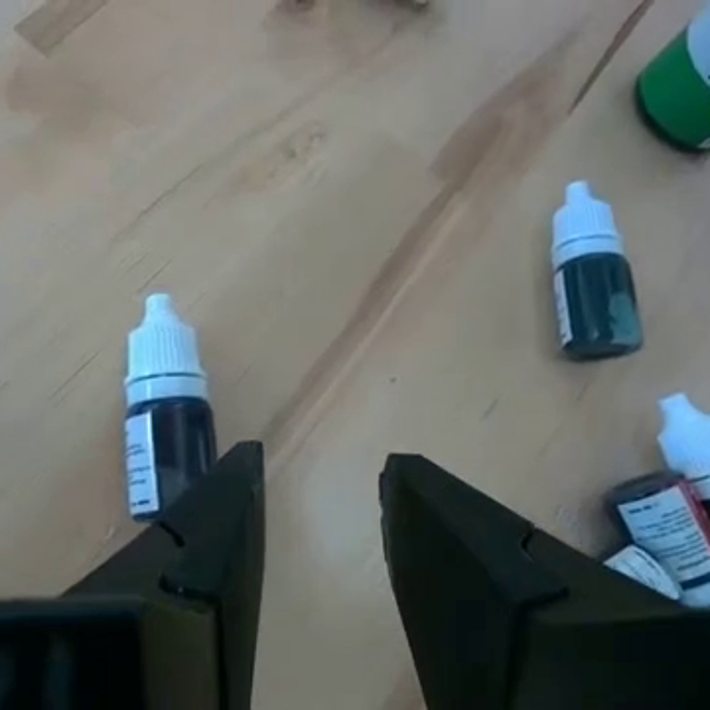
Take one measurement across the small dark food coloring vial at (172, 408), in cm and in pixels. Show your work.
Real size ≈ 1.7 cm
Edge pixels: (127, 408), (210, 408)
Size in the image = 210 − 127 = 83 px
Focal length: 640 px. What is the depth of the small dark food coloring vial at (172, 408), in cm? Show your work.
Depth = focal length × real size / size in the image = 640 × 1.7 / 83 = 13.1 cm
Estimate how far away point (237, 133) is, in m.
0.172
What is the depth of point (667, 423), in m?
0.161
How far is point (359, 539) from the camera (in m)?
0.147
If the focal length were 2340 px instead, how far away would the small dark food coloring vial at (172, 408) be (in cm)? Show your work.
Depth = focal length × real size / size in the image = 2340 × 1.7 / 83 = 47.9 cm
